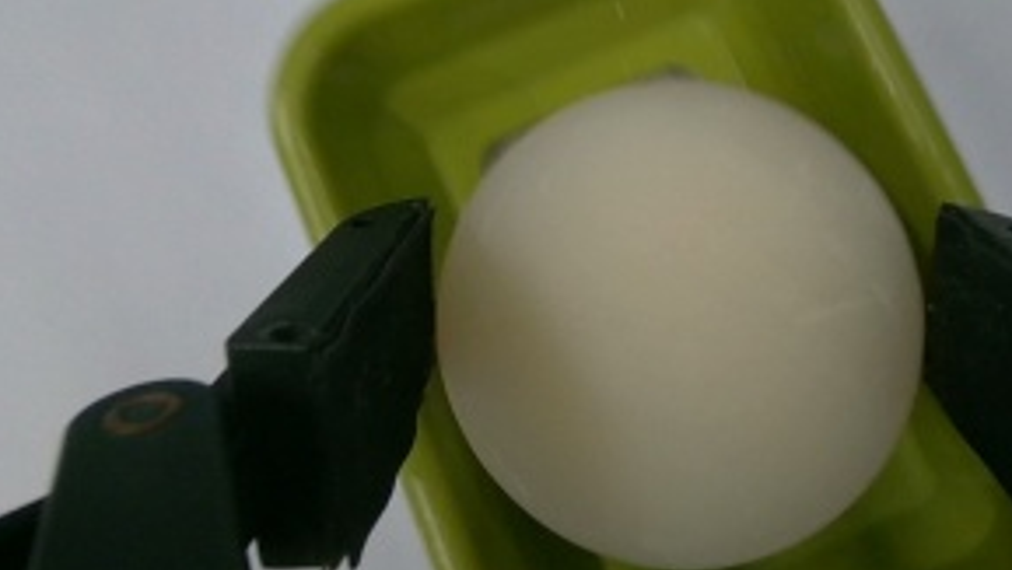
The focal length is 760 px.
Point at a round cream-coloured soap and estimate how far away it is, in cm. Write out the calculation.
Pixel: (681, 316)
Edges: (681, 82), (681, 568)
Apparent span = 568 - 82 = 486 px
Real span ≈ 6.4 cm
Depth = focal length × real span / apparent span = 760 × 6.4 / 486 = 10.0 cm
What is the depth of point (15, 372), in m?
0.144
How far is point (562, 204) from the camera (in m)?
0.100
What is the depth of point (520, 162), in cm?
10.3
